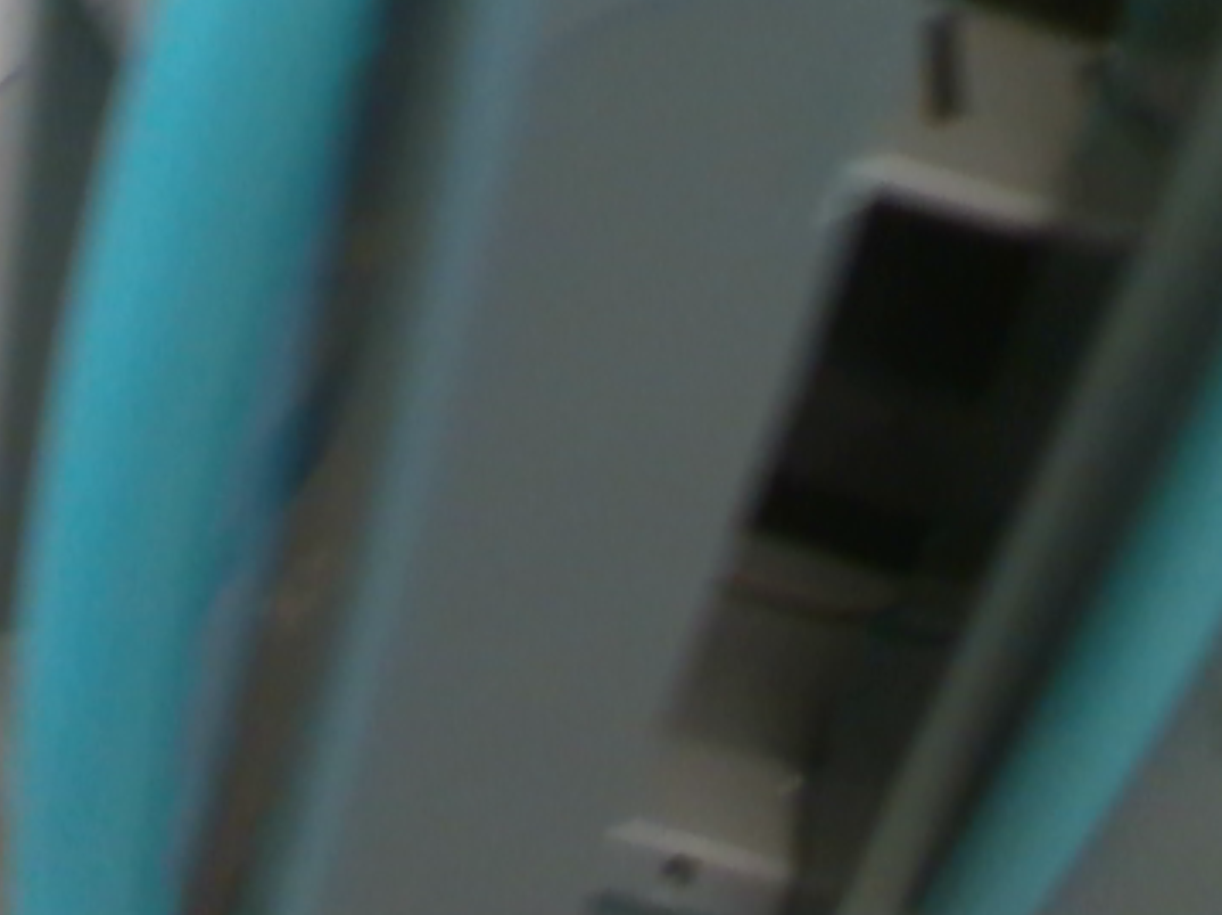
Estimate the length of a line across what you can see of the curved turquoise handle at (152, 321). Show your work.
True span ~ 2.4 cm
Opposite edges: (70, 302), (300, 356)
Apparent span = sqrt((300 - 70)**2 + (356 - 302)**2) = 236 px
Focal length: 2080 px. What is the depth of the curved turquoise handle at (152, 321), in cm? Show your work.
Depth = focal length * true span / apparent span = 2080 * 2.4 / 236 = 21.2 cm
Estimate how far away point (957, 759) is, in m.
0.389
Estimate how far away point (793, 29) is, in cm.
21.0
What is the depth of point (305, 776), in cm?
25.3
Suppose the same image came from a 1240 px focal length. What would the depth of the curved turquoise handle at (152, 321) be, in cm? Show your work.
Depth = focal length * true span / apparent span = 1240 * 2.4 / 236 = 12.6 cm
